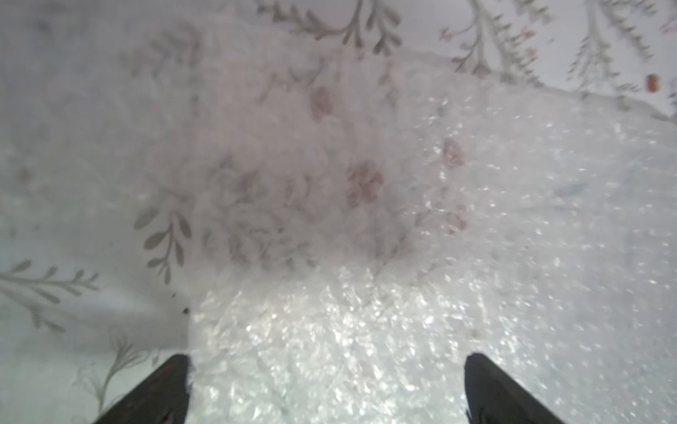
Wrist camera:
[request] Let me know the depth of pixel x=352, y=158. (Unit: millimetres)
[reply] 99 millimetres
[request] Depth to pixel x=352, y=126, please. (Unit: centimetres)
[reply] 9.6 centimetres
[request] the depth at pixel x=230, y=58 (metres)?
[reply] 0.083 metres
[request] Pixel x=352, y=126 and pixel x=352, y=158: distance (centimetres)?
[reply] 1.0 centimetres
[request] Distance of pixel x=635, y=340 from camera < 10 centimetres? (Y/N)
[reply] N
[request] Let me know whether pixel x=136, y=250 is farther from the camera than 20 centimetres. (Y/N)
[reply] N
